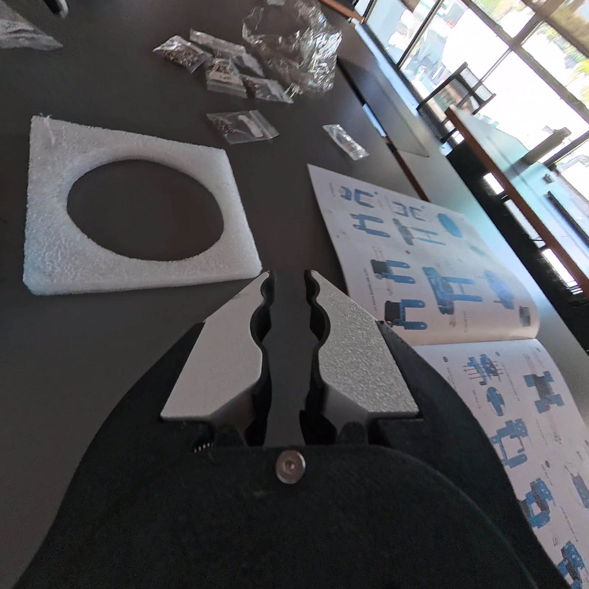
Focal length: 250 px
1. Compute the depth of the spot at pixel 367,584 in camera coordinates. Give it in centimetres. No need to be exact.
4 centimetres
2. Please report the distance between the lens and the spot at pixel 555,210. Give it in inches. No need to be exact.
40 inches
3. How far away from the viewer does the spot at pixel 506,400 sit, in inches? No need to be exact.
9 inches
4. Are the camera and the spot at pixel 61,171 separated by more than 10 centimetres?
Yes
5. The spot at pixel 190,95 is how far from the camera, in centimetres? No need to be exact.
24 centimetres
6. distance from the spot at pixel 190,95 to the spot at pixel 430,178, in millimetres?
361 millimetres
